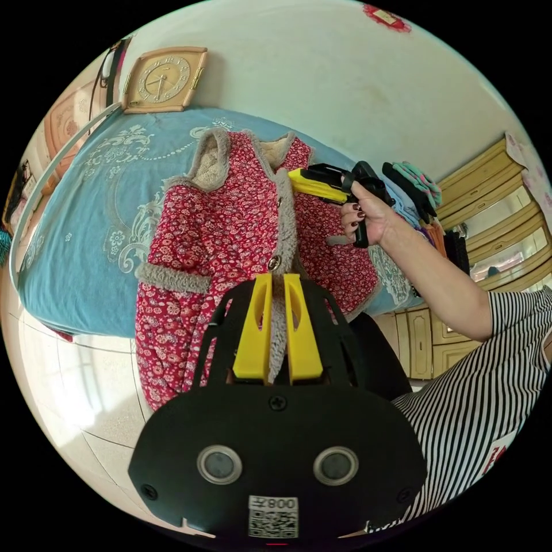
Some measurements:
* **range to the spot at pixel (327, 219) (cm):** 53.3
* **the spot at pixel (301, 352) camera range (cm):** 7.0
* **range to the spot at pixel (341, 252) (cm):** 50.2
* **the spot at pixel (249, 358) z-depth (cm):** 6.8
* **the spot at pixel (343, 164) vs the spot at pixel (323, 268) farther:** spot at pixel (343, 164)
* **the spot at pixel (222, 169) range from camera (cm):** 38.6
* **range the spot at pixel (301, 352) to the spot at pixel (249, 358) (cm):** 2.4
